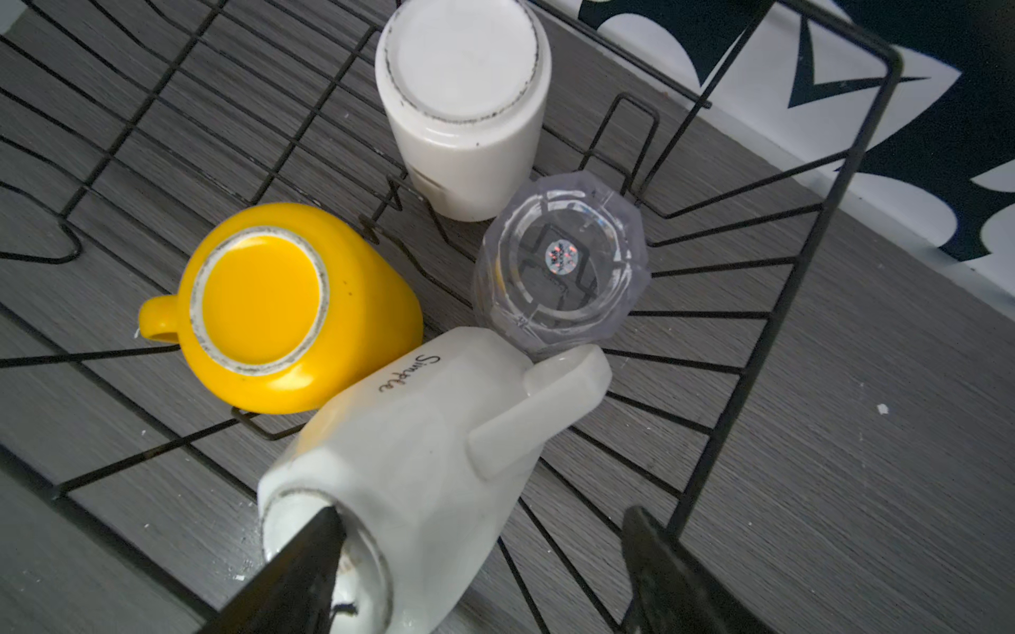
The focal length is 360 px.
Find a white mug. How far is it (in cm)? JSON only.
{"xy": [463, 54], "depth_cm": 15.1}
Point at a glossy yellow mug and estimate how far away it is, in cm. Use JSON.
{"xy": [291, 311], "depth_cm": 12.3}
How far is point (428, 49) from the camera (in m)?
0.150
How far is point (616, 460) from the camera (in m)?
0.243
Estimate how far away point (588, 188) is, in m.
0.138
